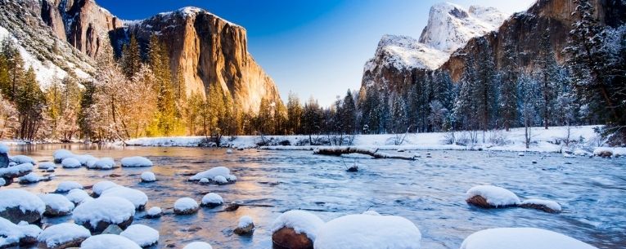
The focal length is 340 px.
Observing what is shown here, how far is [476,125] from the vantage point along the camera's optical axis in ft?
186

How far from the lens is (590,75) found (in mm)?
21750

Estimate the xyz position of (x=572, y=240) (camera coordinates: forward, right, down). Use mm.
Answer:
(3562, 2727, 1222)

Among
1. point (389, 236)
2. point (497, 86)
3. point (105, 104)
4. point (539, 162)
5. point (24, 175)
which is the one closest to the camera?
point (389, 236)

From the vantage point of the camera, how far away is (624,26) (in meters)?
21.6

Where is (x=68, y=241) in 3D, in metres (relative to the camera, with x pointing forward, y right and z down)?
(4.96, -3.58, 1.71)

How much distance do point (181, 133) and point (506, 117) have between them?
59984 millimetres

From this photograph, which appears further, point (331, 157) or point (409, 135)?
point (409, 135)

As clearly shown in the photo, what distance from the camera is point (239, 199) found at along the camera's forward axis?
9.23 m

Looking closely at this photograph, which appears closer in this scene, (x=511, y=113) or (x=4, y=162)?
(x=4, y=162)

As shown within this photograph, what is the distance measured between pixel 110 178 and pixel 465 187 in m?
13.0

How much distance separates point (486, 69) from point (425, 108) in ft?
67.5

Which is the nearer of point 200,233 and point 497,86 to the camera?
point 200,233

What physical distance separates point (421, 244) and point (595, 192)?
341 inches

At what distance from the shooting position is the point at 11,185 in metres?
10.5

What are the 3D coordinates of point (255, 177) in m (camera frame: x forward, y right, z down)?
(14.25, -2.41, 2.24)

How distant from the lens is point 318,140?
50.5m

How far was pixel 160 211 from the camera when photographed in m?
7.23

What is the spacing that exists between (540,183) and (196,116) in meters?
75.2

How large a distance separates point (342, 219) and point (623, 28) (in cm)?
2665

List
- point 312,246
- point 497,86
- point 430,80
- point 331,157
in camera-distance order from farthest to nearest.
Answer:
point 430,80 → point 497,86 → point 331,157 → point 312,246

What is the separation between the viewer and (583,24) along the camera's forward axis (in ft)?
67.5

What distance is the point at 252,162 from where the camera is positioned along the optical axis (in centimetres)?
2166
